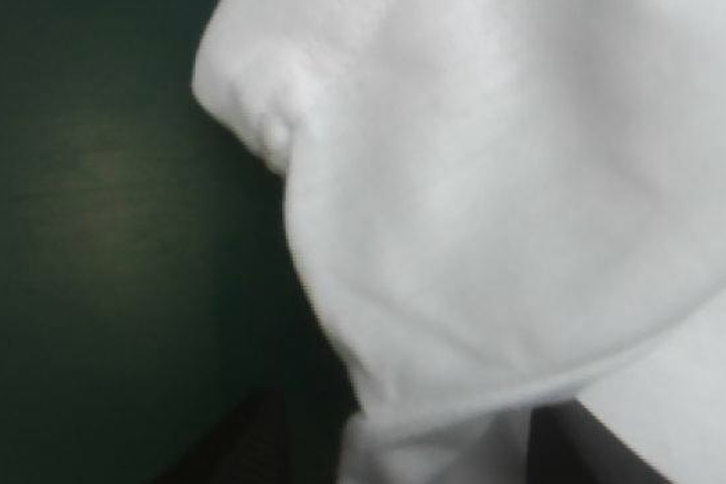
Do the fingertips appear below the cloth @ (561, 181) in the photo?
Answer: yes
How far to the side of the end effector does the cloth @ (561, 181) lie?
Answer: right 2.1 cm
